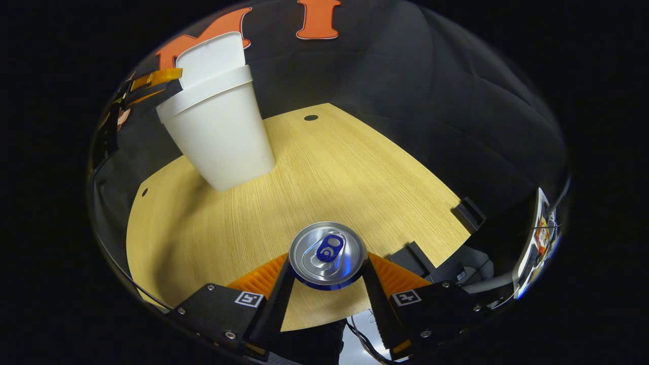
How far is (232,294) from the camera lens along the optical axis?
2.46 inches

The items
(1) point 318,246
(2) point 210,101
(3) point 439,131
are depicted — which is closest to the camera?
(1) point 318,246

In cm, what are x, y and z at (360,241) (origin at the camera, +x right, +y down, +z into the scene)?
(3.0, 5.2, 12.9)

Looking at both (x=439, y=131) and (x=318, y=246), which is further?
(x=439, y=131)

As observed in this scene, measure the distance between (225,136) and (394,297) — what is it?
0.332 meters

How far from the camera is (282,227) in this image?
0.860ft

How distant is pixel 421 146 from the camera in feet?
1.948

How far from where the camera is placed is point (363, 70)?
1.580 feet

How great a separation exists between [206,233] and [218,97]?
0.291 m

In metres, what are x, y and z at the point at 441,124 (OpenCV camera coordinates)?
(0.430, -0.263, 0.452)

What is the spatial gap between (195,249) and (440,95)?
0.842 m

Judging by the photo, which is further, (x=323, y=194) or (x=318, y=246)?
(x=323, y=194)

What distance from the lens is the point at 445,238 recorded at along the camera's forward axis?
0.682ft

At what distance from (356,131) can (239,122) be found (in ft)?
1.074

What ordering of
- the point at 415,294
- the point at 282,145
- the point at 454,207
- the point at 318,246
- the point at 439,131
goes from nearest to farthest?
1. the point at 415,294
2. the point at 318,246
3. the point at 454,207
4. the point at 282,145
5. the point at 439,131

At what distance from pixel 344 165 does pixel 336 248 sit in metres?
0.256

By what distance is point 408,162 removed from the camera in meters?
0.341

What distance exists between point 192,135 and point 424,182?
46.1 cm

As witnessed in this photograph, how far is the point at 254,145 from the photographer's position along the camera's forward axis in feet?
0.957

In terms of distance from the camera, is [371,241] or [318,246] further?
[371,241]

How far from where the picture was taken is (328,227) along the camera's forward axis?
5.37 inches

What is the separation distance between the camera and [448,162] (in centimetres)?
51.2

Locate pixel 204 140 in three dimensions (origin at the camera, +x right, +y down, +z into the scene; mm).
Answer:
(-220, -96, 225)
